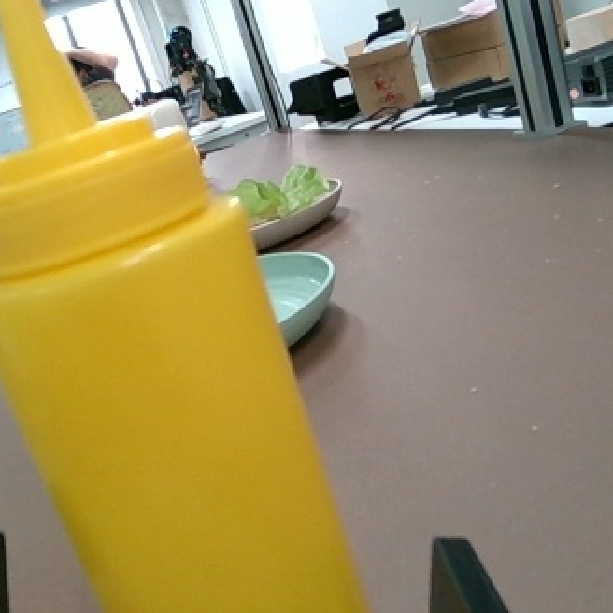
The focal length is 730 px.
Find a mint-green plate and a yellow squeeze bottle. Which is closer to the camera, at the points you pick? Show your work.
Mint-green plate: pixel (299, 277), depth ~ 50.2 cm
Yellow squeeze bottle: pixel (116, 305), depth ~ 9.9 cm
Compare the depths: 9.9 < 50.2
Closer: yellow squeeze bottle
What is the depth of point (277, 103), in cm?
183.8
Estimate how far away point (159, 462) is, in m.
0.105
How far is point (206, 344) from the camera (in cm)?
10.4
